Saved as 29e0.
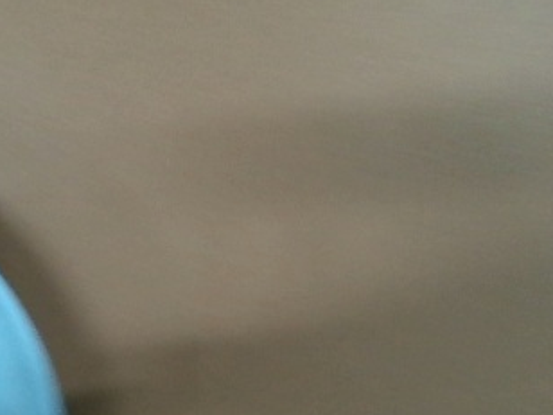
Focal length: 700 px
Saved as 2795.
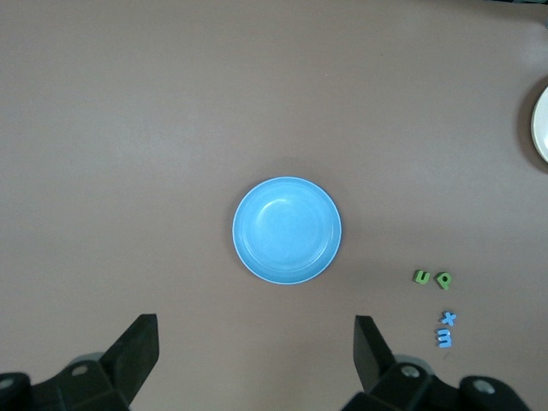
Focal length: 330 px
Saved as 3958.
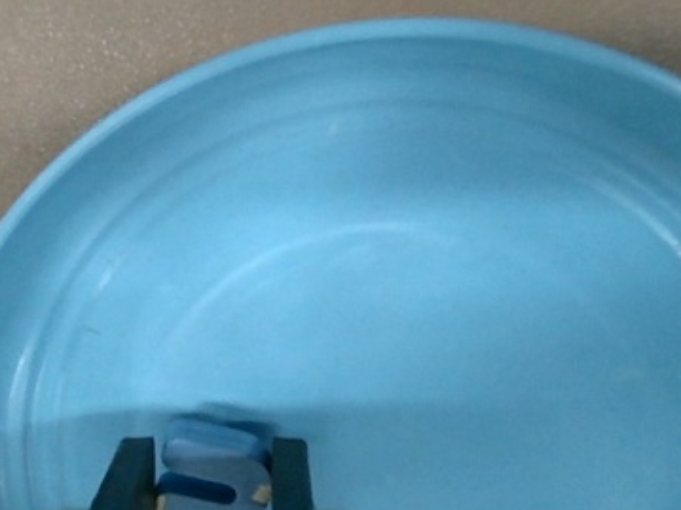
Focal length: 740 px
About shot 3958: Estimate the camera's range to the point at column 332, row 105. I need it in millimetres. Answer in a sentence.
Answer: From where the picture was taken, the point at column 332, row 105 is about 144 mm away.
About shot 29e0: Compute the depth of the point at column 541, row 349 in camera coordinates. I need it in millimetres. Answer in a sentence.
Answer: Along the camera's viewing axis, the point at column 541, row 349 is 263 mm out.
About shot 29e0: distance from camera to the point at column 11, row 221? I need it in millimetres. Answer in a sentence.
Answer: The estimated depth of the point at column 11, row 221 from the camera is 225 mm.
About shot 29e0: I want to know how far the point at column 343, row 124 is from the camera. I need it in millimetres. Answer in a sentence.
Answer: The distance from the camera to the point at column 343, row 124 comes out to 241 mm.
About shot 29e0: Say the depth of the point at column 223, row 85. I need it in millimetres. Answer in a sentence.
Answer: The camera sees the point at column 223, row 85 at a depth of 233 mm.
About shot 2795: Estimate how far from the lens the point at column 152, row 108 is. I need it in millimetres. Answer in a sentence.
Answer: The camera is separated from the point at column 152, row 108 by 612 mm.
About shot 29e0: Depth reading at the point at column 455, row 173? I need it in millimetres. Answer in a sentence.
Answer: From the lens, the point at column 455, row 173 is about 250 mm away.
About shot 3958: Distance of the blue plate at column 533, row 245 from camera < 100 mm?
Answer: no
